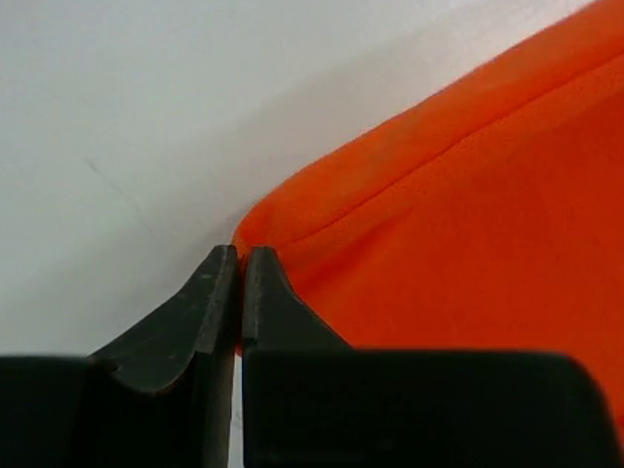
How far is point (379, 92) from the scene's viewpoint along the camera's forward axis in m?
0.224

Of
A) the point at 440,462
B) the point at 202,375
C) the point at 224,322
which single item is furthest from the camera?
the point at 224,322

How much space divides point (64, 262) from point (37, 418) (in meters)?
0.227

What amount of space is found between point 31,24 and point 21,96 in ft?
0.102

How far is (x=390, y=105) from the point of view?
22.4 centimetres

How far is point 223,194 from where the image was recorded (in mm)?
234

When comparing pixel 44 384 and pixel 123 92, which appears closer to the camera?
pixel 44 384

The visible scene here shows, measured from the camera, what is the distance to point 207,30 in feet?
0.737

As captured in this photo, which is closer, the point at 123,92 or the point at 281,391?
the point at 281,391

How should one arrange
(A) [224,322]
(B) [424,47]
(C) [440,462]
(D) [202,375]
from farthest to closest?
(B) [424,47]
(A) [224,322]
(D) [202,375]
(C) [440,462]

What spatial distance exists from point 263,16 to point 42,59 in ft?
0.317

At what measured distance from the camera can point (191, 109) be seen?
0.230m

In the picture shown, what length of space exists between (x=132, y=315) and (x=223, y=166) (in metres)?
0.076

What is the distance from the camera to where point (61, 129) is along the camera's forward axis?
23.6 cm

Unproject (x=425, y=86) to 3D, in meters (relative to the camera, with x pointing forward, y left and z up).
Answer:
(0.222, -0.043, 0.057)

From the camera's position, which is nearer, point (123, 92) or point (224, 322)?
point (224, 322)

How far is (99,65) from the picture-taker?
0.230 metres

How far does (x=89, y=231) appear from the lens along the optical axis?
0.242 meters

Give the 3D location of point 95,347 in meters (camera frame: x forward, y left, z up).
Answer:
(0.249, 0.095, -0.050)

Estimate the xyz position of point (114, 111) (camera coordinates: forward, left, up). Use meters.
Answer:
(0.233, 0.083, 0.051)

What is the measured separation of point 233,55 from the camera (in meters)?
0.226

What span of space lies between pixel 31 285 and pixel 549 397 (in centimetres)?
25.5

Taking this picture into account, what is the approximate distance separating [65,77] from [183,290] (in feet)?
0.542
